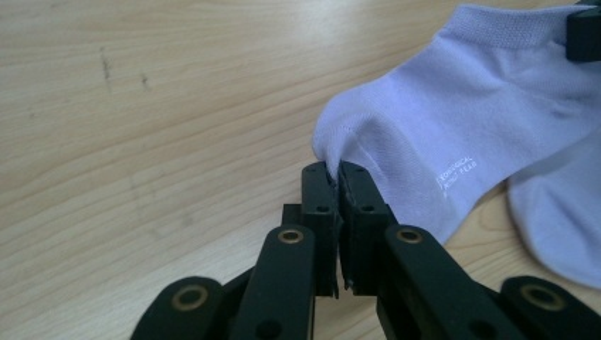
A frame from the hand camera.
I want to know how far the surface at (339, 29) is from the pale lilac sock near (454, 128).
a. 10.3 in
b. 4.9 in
b.
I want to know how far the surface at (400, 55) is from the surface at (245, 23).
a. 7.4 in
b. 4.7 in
b.
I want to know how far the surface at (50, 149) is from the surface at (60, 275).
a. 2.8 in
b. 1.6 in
a.
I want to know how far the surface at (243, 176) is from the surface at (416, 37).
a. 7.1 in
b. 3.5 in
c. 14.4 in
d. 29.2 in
a.
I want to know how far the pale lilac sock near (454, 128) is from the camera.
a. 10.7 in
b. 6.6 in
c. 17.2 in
b.
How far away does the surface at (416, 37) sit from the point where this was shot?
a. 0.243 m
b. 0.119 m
a.
